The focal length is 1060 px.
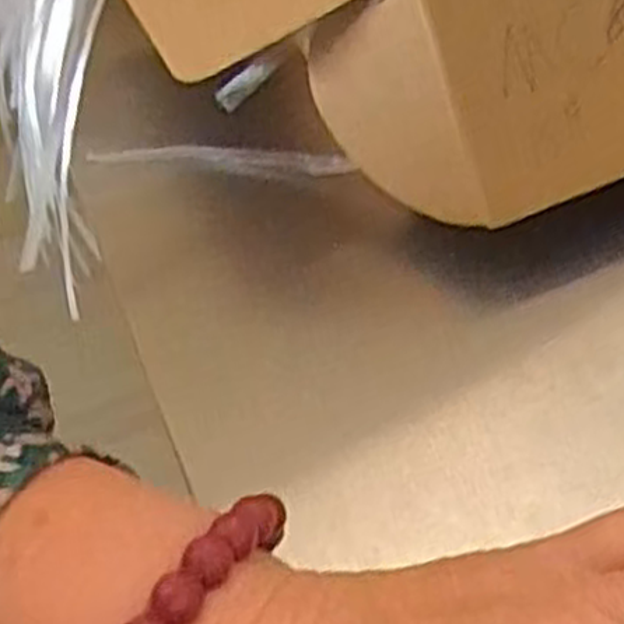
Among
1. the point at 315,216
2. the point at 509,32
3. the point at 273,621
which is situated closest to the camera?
the point at 273,621

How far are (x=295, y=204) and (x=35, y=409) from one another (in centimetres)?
14.8

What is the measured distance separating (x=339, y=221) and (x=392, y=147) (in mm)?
58

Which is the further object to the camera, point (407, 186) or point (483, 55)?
point (407, 186)

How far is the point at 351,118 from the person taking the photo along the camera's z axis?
34.9 centimetres

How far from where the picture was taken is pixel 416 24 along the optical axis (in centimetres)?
31.0

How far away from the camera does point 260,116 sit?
371 millimetres

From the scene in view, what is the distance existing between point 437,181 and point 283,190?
0.268ft

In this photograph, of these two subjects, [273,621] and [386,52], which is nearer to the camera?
[273,621]

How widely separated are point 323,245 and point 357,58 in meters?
0.096

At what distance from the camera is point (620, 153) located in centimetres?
32.9

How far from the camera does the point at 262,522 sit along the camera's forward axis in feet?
0.784

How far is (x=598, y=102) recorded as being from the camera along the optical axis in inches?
12.67

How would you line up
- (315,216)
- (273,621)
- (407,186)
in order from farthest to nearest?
(315,216)
(407,186)
(273,621)

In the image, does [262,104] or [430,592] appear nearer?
[430,592]

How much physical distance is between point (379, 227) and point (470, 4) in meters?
0.099

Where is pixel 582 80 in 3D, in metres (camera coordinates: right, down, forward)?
(0.084, -0.072, 0.319)

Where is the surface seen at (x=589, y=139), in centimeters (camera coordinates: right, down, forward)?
(8.7, -5.4, 32.4)

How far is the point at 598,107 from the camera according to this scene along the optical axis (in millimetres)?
322

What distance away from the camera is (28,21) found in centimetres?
41.2

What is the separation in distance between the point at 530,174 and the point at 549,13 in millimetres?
50

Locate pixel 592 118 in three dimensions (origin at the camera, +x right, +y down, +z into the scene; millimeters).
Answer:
(88, -61, 322)

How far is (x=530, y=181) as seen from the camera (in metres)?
0.322
